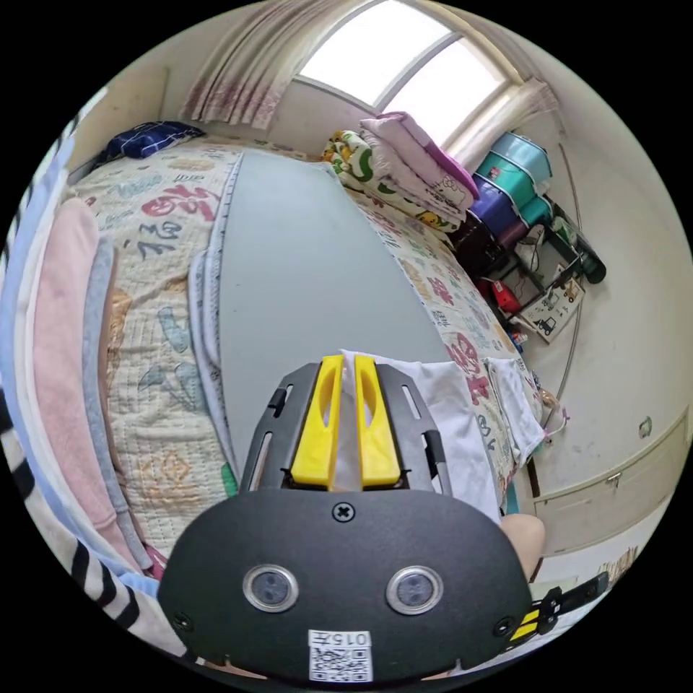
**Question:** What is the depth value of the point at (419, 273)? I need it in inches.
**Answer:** 30.5

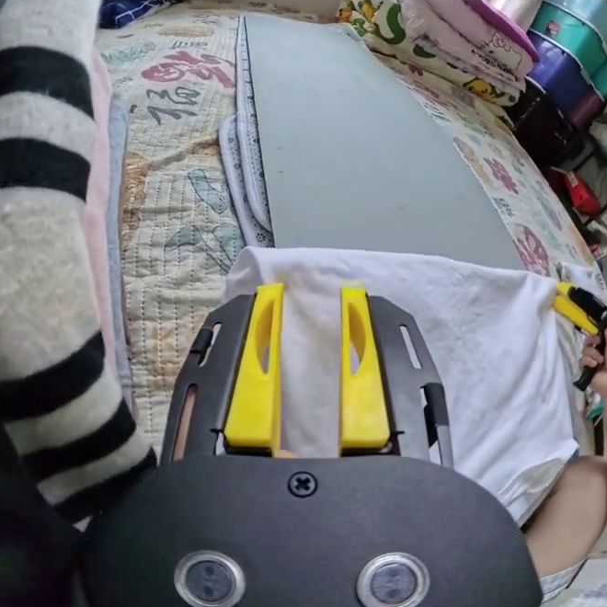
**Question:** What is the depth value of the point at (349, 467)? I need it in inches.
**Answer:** 2.0

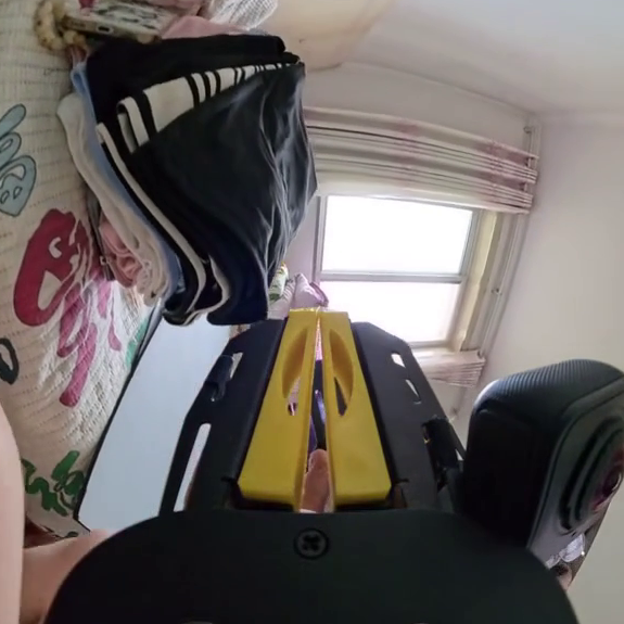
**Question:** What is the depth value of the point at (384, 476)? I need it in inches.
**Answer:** 2.5

